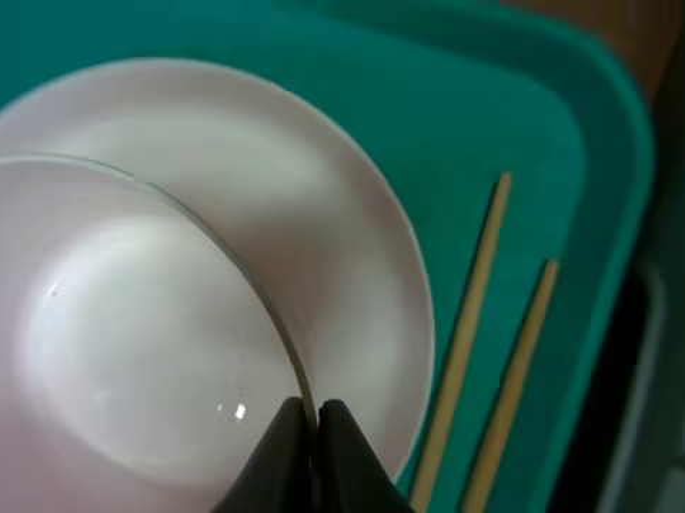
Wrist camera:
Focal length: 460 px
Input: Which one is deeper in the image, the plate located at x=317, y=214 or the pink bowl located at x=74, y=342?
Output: plate
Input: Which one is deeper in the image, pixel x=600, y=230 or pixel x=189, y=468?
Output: pixel x=600, y=230
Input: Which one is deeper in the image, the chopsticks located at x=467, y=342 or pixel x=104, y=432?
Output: chopsticks located at x=467, y=342
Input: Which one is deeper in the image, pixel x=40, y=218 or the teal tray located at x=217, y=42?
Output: teal tray located at x=217, y=42
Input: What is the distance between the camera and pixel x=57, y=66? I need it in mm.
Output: 170
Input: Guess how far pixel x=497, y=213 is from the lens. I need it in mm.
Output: 167
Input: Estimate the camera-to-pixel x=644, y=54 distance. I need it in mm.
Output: 173
